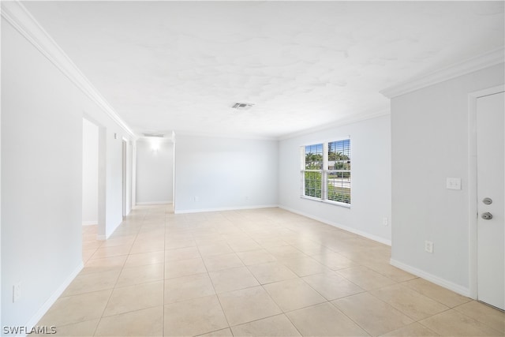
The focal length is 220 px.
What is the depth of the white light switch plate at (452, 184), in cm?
242.4
